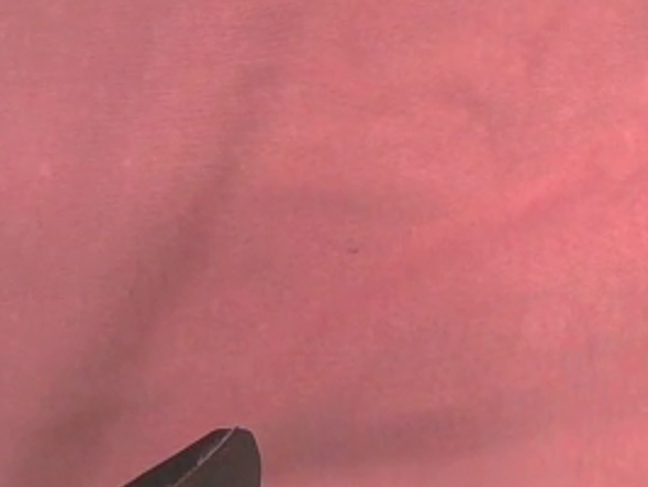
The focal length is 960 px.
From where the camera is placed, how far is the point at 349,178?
0.709 ft

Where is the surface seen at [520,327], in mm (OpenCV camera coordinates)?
(46, 20, 219)

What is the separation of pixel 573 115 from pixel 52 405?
0.134m

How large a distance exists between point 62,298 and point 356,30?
0.087m

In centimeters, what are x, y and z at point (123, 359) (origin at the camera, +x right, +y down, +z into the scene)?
(-4.4, 2.6, 22.1)

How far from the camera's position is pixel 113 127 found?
216 mm

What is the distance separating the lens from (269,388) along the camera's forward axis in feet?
0.725

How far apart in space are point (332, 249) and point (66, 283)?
5.8 centimetres

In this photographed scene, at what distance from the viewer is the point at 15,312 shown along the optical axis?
220 mm

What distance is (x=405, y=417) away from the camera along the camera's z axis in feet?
0.726

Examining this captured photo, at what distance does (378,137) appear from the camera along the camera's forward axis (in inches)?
8.47

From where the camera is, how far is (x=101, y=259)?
21.9 centimetres

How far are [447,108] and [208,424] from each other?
0.090 m

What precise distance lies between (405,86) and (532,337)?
64mm

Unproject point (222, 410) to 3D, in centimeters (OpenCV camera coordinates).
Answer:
(-2.3, 3.8, 22.1)

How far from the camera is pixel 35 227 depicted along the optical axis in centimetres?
21.8

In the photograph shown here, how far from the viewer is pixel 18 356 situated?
8.69 inches

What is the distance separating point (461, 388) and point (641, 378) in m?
0.044
